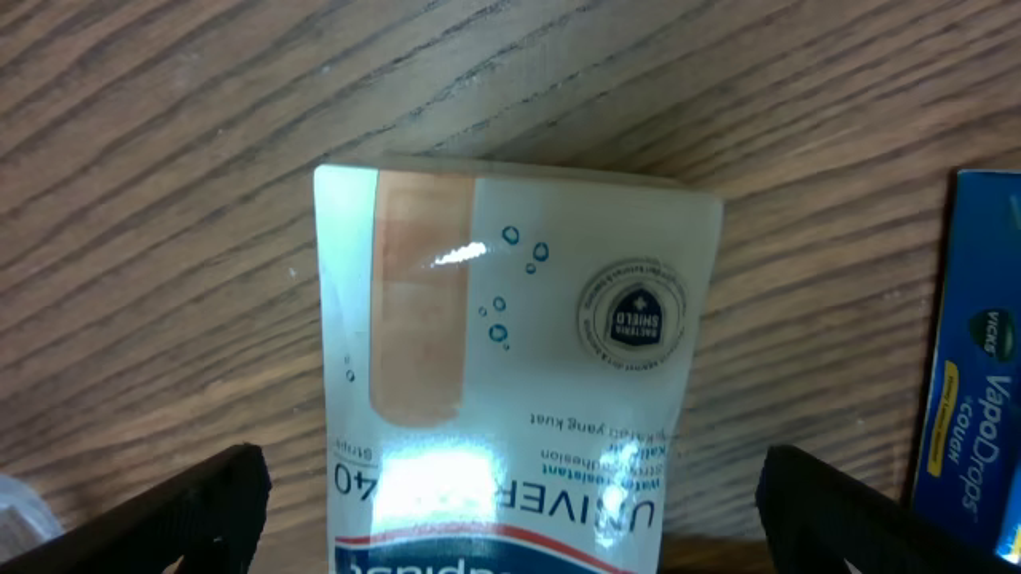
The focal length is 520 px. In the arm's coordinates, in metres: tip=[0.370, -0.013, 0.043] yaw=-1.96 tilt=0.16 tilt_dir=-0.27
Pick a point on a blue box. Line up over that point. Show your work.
Blue box: pixel (965, 499)
Going straight down, the gripper lands at: (506, 432)
Offset right in the image ~ 0.115 m
Offset up in the image ~ -0.026 m
Image right, in the arm's axes = (cos(yaw), sin(yaw)) = (cos(-1.96), sin(-1.96)) = (-0.379, -0.925)
Image up, in the arm's axes = (-sin(yaw), cos(yaw)) = (0.925, -0.379)
Move = offset right * image right + offset up * image up = 0.115 * (-0.379, -0.925) + (-0.026) * (0.925, -0.379) = (-0.068, -0.097) m
Goal = tip + move = (0.370, -0.013) + (-0.068, -0.097) = (0.302, -0.110) m
Distance to move = sqrt((-0.068)**2 + (-0.097)**2) = 0.118 m
Lined up before the move (within 0.02 m)? 0.118 >= 0.02, so no
